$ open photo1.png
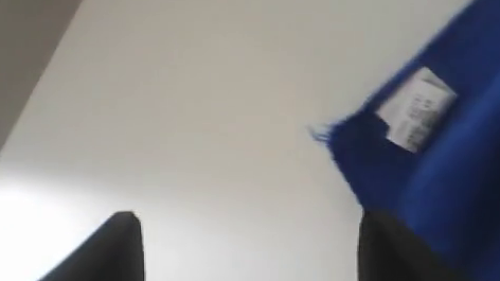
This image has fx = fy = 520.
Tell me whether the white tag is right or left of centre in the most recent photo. right
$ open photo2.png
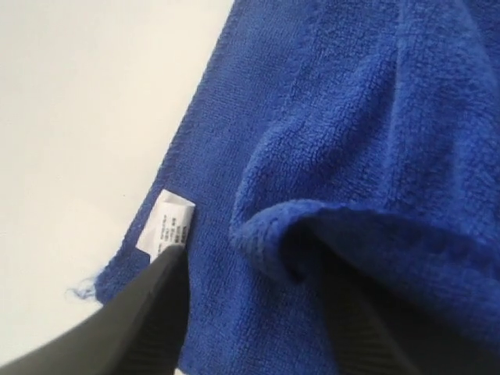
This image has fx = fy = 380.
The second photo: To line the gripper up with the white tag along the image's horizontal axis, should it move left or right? left
